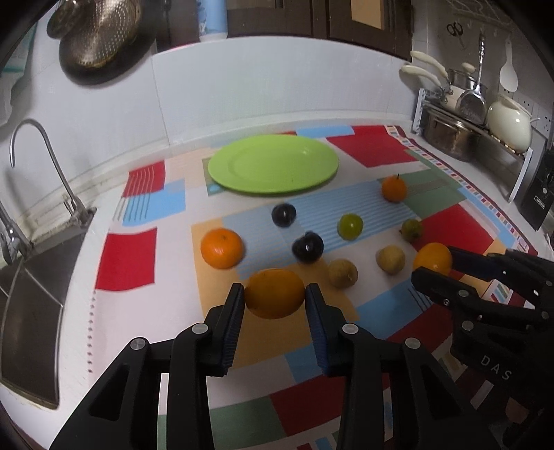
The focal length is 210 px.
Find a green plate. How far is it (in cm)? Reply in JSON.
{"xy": [272, 163], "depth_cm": 35.5}
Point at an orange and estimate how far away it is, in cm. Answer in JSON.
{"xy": [274, 293], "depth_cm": 10.7}
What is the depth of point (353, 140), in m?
0.438
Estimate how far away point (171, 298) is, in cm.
18.5
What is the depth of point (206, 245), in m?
0.191
